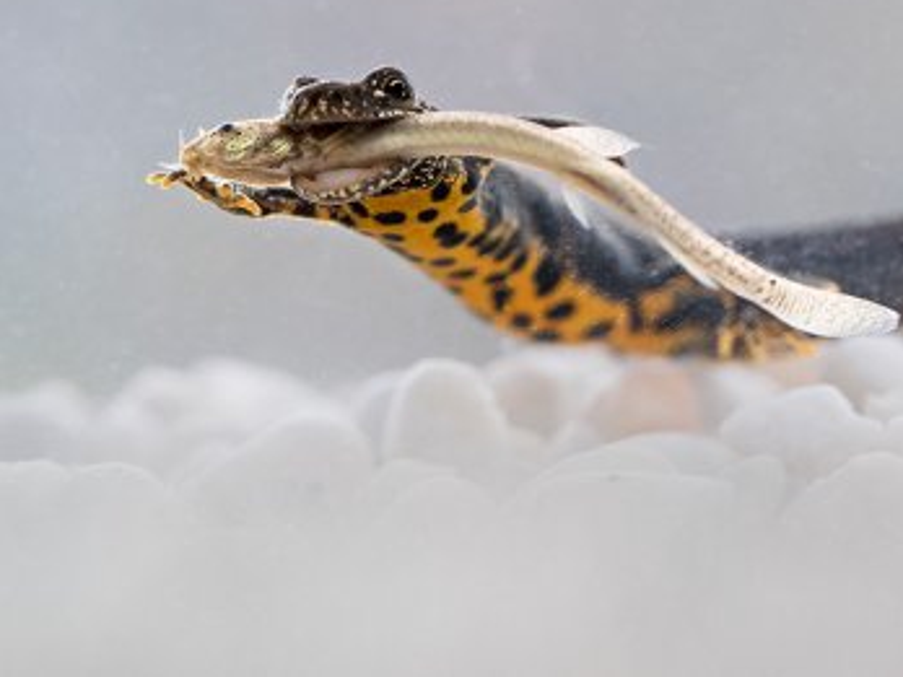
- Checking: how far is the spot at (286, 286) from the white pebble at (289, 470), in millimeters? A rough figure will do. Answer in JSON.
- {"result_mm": 36}
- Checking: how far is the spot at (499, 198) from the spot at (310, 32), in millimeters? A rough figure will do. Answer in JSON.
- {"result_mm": 35}
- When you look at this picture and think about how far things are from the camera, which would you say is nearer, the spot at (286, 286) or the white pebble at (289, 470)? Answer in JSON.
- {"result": "white pebble at (289, 470)"}
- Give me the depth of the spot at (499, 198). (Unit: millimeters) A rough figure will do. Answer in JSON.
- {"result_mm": 187}
